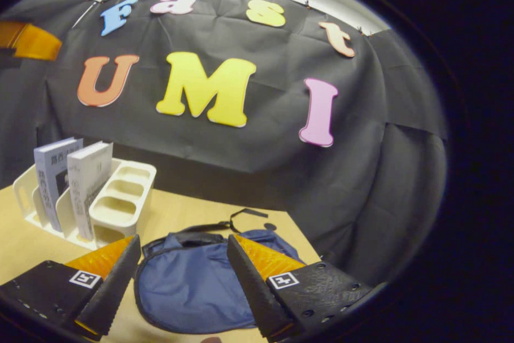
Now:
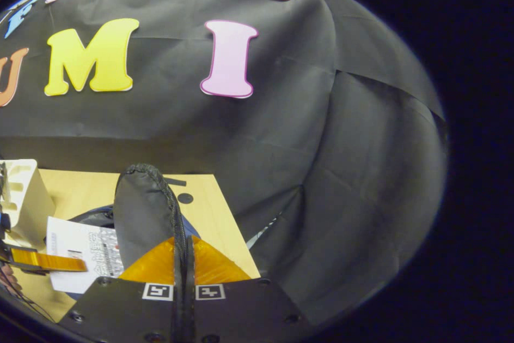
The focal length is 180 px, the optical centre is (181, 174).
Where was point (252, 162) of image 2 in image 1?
[323, 202]
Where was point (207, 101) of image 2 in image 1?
[300, 147]
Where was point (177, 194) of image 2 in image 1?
[263, 223]
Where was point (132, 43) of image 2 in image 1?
[249, 85]
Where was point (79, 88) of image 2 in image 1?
[195, 114]
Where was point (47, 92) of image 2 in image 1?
[159, 108]
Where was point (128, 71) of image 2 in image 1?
[244, 110]
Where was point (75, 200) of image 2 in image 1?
[169, 217]
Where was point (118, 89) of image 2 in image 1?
[233, 124]
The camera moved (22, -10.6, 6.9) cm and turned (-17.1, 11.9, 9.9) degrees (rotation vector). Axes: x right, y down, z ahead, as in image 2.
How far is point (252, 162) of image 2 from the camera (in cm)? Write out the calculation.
Match in image 1: (323, 202)
Lens distortion: too large to triangulate
Estimated depth ≈ 67.5 cm
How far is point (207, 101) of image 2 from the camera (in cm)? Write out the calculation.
Match in image 1: (300, 147)
Lens distortion: too large to triangulate
Estimated depth ≈ 52.8 cm
